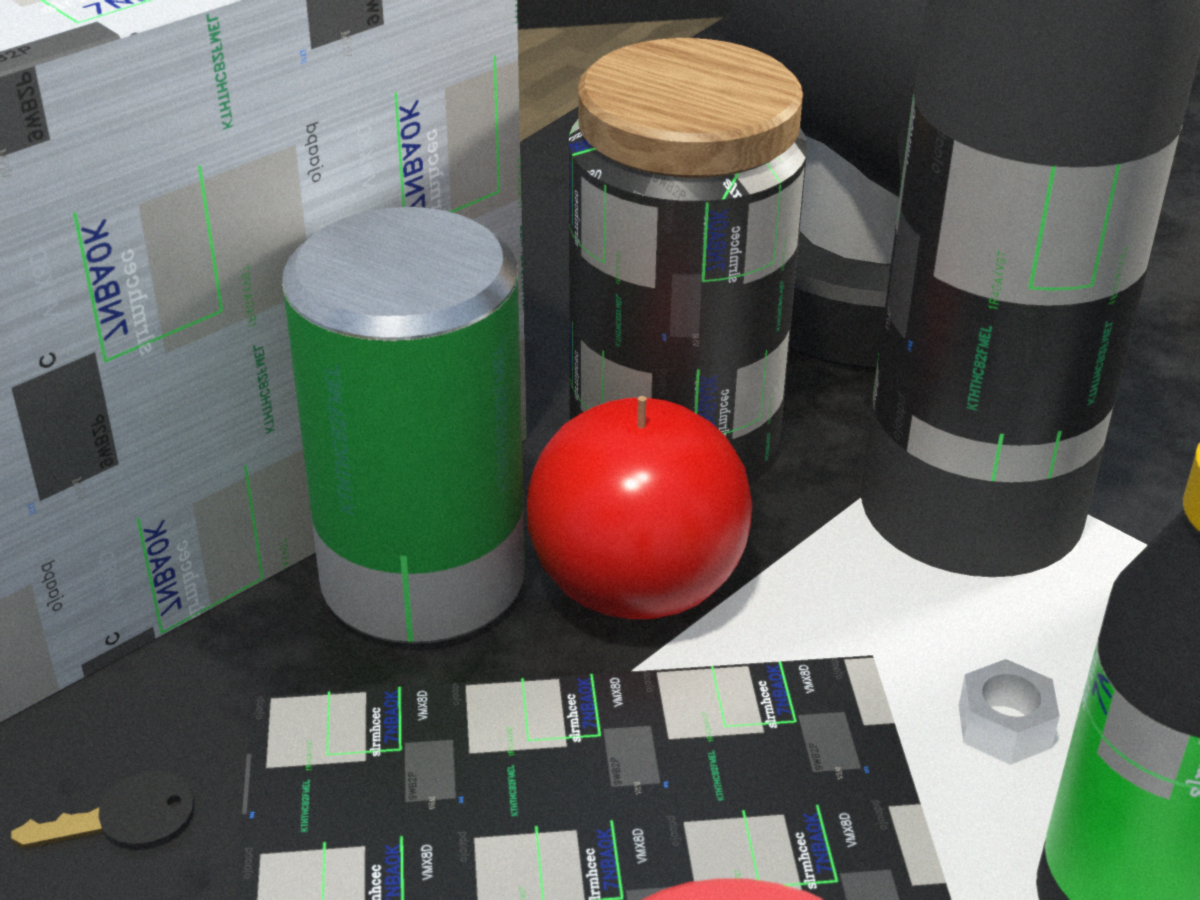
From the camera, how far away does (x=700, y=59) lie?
544 mm

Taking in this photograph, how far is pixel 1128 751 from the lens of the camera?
0.397 m

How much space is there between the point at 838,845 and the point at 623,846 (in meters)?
0.057

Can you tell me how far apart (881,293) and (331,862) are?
0.989ft

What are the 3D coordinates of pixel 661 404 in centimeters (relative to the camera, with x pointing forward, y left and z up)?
(52.4, -1.9, 1.4)

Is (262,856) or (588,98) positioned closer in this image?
(262,856)

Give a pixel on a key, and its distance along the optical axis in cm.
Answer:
(123, 815), 47.3 cm

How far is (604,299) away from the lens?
54.7 centimetres

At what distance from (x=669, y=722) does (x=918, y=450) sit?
0.405ft

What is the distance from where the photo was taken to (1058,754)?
0.495 metres

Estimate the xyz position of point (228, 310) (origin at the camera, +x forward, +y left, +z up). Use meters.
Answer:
(0.489, 0.107, 0.040)

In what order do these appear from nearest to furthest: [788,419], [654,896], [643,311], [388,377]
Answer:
1. [654,896]
2. [388,377]
3. [643,311]
4. [788,419]

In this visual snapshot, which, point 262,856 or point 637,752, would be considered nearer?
point 262,856

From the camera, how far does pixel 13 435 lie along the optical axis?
1.503 feet

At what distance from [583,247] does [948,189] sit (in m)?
0.121

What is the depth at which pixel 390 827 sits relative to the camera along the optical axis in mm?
455

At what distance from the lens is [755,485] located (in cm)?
59.4

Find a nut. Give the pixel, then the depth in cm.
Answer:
[1015, 695], 50.6 cm

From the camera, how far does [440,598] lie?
51.5 cm
